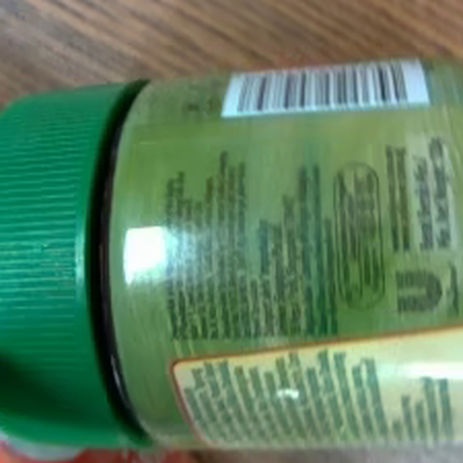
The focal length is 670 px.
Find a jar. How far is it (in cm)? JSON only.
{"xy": [243, 237], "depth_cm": 8.7}
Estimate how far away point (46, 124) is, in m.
0.10
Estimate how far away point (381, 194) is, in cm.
8.7
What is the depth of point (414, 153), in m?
0.09
